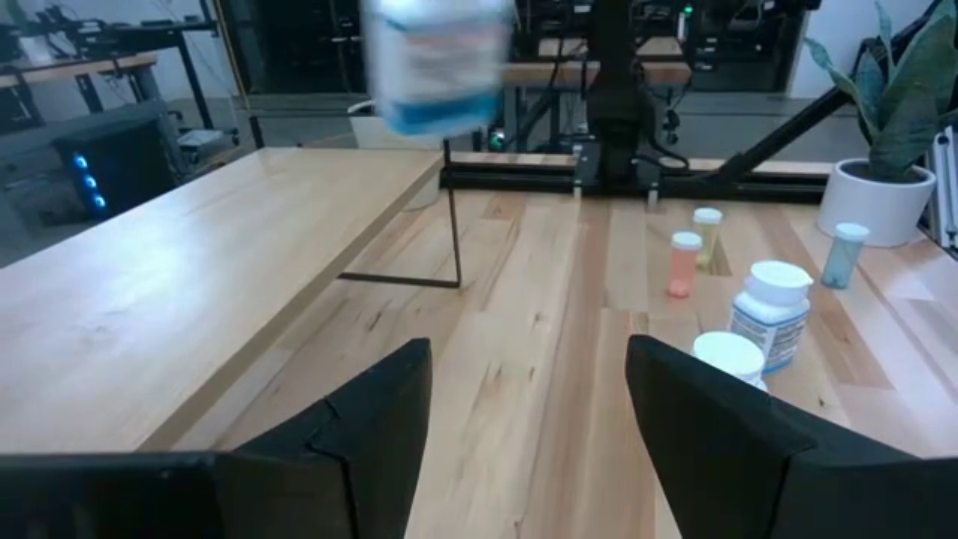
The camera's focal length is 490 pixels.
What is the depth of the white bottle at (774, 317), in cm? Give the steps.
Physical size ≈ 5.1 cm
Edges: (734, 304), (802, 326)
Apparent size = sqrt((802 - 734)^2 + (326 - 304)^2) = 71 px
Distance = focal length * physical size / apparent size = 490 * 5.1 / 71 = 35.2 cm
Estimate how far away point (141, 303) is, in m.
0.244
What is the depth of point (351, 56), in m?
4.639
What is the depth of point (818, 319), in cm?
44.5
